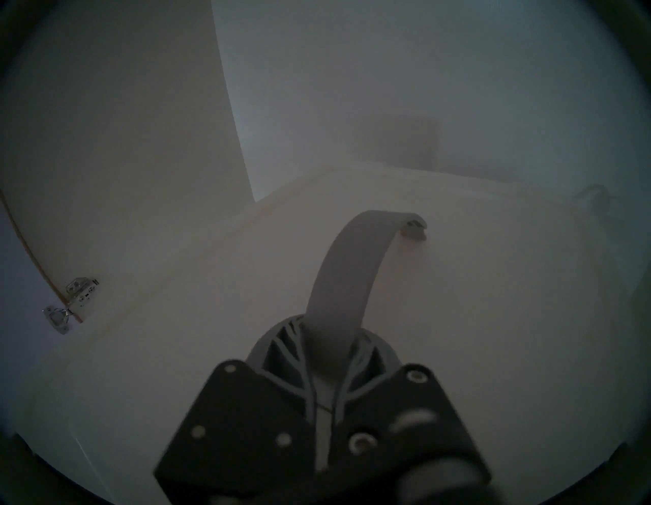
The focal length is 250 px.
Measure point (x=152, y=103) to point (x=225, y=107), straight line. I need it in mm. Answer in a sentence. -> Measured in 3D, the distance from point (x=152, y=103) to point (x=225, y=107) is 186 mm.
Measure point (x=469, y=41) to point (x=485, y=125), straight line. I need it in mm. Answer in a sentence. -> Measured in 3D, the distance from point (x=469, y=41) to point (x=485, y=125) is 132 mm.
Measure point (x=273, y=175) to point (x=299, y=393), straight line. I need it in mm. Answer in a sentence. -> Measured in 3D, the distance from point (x=273, y=175) to point (x=299, y=393) is 624 mm.
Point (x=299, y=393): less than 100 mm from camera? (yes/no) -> Yes.
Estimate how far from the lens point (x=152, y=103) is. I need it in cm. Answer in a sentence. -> Seen from the camera, point (x=152, y=103) lies at a depth of 41 cm.
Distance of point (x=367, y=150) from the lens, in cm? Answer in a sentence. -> The depth of point (x=367, y=150) is 48 cm.
